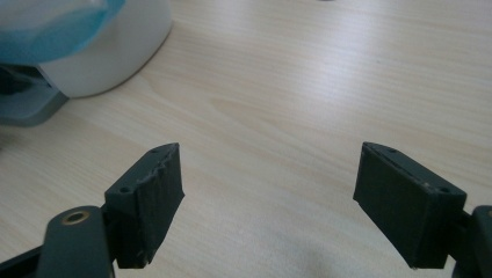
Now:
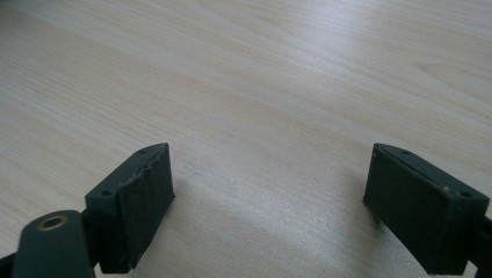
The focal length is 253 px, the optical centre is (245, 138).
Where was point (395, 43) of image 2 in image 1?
[375, 141]
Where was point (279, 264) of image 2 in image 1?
out of view
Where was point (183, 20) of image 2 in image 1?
[203, 122]
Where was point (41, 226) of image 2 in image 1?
on the gripper
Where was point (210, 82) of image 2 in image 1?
[224, 179]
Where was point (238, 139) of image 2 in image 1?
[247, 231]
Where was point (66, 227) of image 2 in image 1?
on the gripper
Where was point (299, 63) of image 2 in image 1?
[297, 160]
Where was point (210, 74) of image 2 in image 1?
[224, 171]
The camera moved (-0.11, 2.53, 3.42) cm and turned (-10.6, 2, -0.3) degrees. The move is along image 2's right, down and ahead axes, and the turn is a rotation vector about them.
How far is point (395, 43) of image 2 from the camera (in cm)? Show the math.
Match in image 1: (375, 141)
Lens distortion: small
With the camera's turn undone = (375, 141) rotated by (10.6, -2, 0.3) degrees = (366, 95)
Parallax in y = 95 - 43 = 52 px
Pixels from centre = 95 - 138 = -43 px
Depth = (focal length · move down - pixels from centre · move ahead) / parallax = (253 · 2.53 - (-43) · 3.42) / 52 = (640.09 - (-147.06)) / 52 = 787.15 / 52 = 15.1 cm
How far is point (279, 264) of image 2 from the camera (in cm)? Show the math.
Match in image 1: out of view, so can't triangulate
Depth ≈ 9.4 cm
